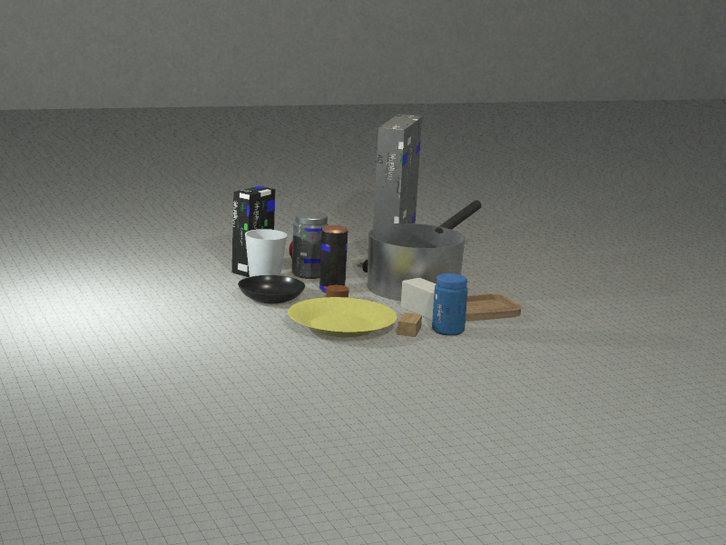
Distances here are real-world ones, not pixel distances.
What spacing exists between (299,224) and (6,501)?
1135 millimetres

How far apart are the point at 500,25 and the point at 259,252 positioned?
9.320 feet

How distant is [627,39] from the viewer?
541.5 centimetres

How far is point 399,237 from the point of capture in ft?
8.971

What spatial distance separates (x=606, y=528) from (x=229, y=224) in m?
1.629

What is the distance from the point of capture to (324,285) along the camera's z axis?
260.4 centimetres

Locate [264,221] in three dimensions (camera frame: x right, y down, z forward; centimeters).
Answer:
(-20.9, -10.9, 269.7)

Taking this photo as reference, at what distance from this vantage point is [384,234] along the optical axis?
2.712 m

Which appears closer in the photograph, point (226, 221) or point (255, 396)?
point (255, 396)

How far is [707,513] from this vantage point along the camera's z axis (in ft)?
5.689

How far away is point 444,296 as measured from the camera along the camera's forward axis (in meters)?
2.367

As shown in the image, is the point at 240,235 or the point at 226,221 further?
the point at 226,221

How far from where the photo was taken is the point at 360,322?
2.425 metres

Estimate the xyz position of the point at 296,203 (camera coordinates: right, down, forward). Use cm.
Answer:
(-17.6, -18.3, 335.8)

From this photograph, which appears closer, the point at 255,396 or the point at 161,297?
the point at 255,396

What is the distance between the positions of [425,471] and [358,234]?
1317 millimetres

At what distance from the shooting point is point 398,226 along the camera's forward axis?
272.7 cm
